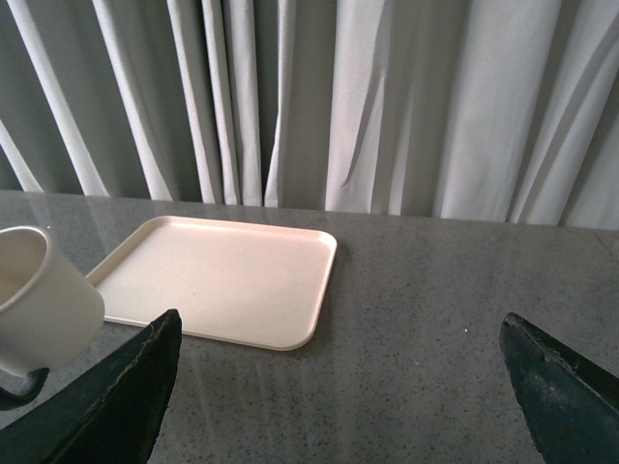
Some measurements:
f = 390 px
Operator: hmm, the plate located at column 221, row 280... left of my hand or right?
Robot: Left
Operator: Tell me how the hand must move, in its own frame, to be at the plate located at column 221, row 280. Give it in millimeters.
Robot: Left 123 millimeters, down 228 millimeters, forward 325 millimeters
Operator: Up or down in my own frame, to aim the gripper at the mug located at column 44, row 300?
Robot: Down
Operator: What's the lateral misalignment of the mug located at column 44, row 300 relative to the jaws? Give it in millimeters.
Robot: Left 171 millimeters
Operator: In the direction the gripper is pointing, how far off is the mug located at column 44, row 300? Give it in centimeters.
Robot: Around 11 centimeters
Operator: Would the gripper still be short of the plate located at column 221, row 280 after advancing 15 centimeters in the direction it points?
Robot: Yes
